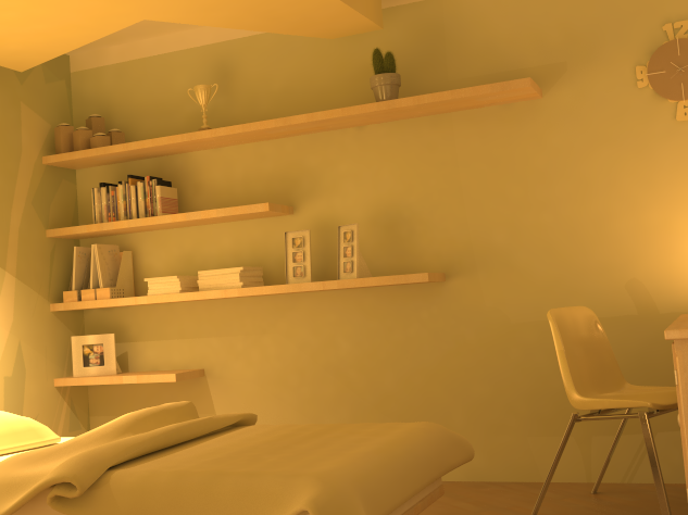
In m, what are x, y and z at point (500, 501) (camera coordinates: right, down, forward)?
(0.65, 1.01, 4.09)

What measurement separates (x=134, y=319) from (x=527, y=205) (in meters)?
2.20

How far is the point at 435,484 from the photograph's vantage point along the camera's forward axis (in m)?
3.35

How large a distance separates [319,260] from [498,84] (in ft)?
4.13

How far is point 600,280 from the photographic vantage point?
438 cm

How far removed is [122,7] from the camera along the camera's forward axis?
392 cm

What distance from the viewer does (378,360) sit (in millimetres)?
4733

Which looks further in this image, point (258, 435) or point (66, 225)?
point (66, 225)

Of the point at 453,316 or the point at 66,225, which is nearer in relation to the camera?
the point at 453,316

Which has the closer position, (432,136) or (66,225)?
(432,136)

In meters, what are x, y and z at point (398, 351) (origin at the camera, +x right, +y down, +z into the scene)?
(0.26, 0.45, 4.70)

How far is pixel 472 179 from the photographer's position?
15.1ft

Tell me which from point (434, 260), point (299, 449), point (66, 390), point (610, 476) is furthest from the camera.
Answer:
point (66, 390)

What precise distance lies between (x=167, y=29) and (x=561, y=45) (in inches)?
80.8

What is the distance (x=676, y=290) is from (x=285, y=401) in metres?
1.92

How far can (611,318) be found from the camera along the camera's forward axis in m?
4.36

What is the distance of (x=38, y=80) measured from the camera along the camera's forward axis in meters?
5.13

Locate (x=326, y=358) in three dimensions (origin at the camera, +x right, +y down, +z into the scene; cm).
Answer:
(-9, 50, 483)

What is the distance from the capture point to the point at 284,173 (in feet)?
16.2

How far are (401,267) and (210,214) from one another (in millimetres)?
975

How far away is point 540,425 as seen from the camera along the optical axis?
446 centimetres

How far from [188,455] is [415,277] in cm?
169

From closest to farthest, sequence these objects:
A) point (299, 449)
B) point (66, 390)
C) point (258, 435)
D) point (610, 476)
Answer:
point (299, 449), point (258, 435), point (610, 476), point (66, 390)
